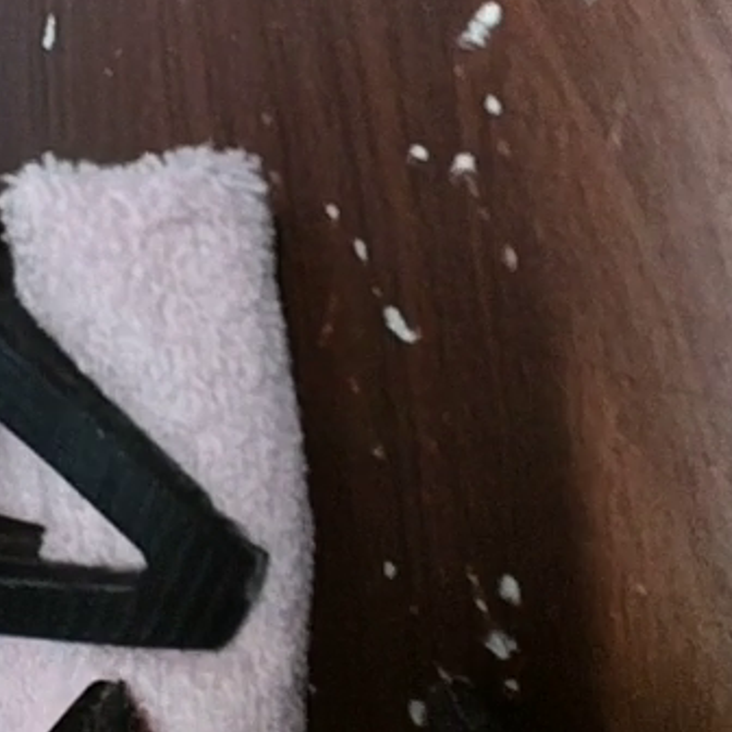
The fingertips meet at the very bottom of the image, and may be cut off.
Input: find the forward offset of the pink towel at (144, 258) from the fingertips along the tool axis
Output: About 0.029 metres
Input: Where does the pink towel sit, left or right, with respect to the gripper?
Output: Left
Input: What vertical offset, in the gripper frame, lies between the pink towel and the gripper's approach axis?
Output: Up by 0.057 metres
